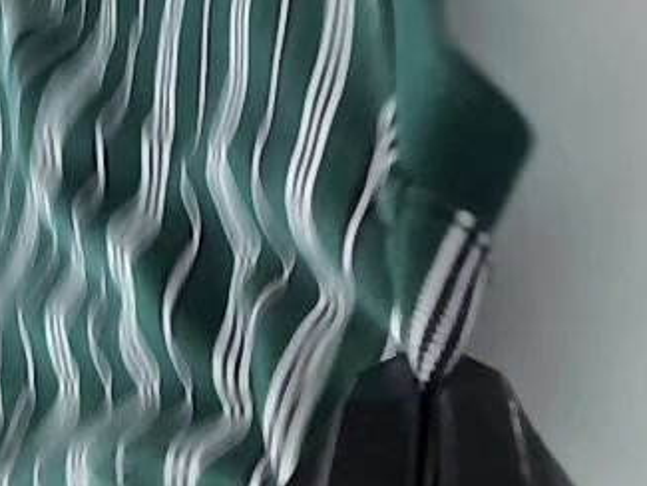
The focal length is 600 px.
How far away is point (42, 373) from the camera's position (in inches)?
7.14

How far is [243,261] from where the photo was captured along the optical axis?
14.5 cm

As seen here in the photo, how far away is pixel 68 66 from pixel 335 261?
0.448 ft

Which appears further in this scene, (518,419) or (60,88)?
(60,88)

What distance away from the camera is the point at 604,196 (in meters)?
0.11

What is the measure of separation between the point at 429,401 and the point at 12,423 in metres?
0.15

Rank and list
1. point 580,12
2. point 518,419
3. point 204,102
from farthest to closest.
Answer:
point 204,102
point 580,12
point 518,419

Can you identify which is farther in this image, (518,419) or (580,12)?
(580,12)

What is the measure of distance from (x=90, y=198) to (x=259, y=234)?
0.227ft

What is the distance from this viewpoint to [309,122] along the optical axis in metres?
0.14

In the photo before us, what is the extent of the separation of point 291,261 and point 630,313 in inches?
2.79

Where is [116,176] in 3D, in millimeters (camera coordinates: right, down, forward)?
(-58, -18, 185)

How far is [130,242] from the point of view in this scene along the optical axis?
17.1 centimetres

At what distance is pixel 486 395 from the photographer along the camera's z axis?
7.0cm

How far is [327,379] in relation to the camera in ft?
0.36

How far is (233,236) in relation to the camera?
15.0cm

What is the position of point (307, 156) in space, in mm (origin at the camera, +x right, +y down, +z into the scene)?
(-3, -19, 139)

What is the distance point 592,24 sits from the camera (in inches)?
4.96

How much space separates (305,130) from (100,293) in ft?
0.25

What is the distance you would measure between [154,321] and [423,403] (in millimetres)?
100

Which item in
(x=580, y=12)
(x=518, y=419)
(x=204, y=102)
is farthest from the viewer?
(x=204, y=102)

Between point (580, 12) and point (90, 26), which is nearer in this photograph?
point (580, 12)

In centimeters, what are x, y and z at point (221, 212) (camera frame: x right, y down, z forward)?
(-2.4, -0.7, 15.5)
